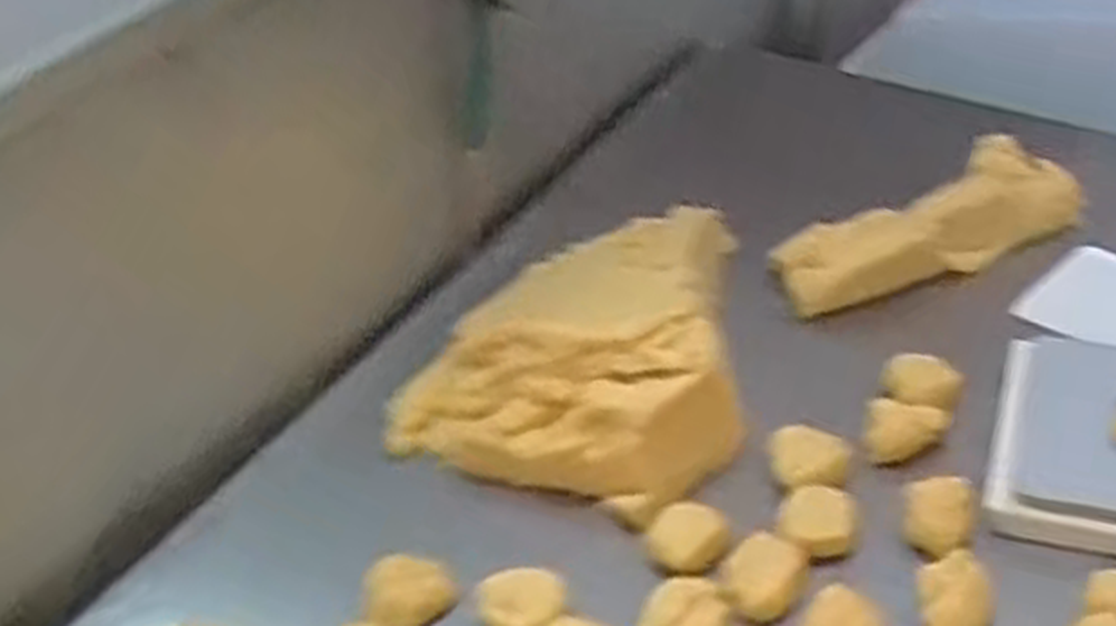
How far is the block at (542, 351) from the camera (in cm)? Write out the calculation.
Endpoints: (387, 410), (742, 412)
True span ~ 24.7 cm
Apparent span = sqrt((742 - 387)**2 + (412 - 410)**2) = 355 px
Focal length ~ 1230 px
Depth = focal length * true span / apparent span = 1230 * 24.7 / 355 = 85.6 cm
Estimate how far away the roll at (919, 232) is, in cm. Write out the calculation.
Endpoints: (787, 299), (1065, 167)
True span ~ 23.6 cm
Apparent span = sqrt((1065 - 787)**2 + (299 - 167)**2) = 308 px
Depth = focal length * true span / apparent span = 1230 * 23.6 / 308 = 94.2 cm
